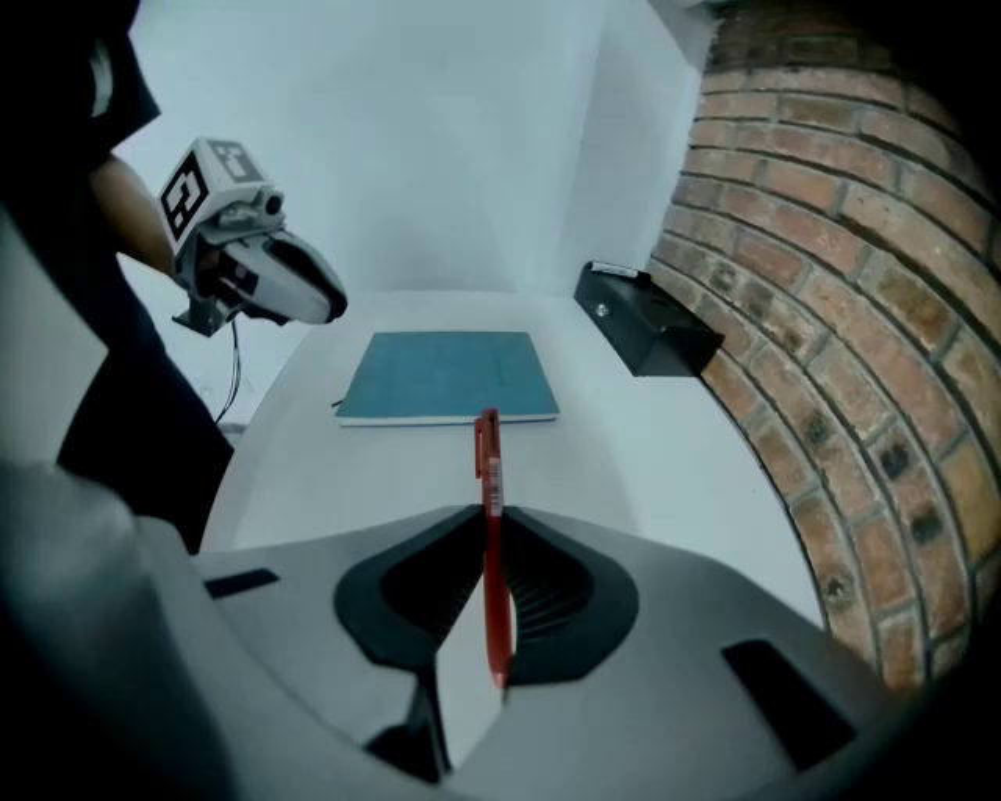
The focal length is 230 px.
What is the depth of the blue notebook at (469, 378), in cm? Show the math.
Real size ≈ 21.2 cm
Edges: (352, 378), (545, 378)
Apparent size = 545 - 352 = 193 px
Depth = focal length * real size / apparent size = 230 * 21.2 / 193 = 25.3 cm
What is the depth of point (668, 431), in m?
0.236
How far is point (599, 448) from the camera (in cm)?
21.5
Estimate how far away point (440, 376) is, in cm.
24.7
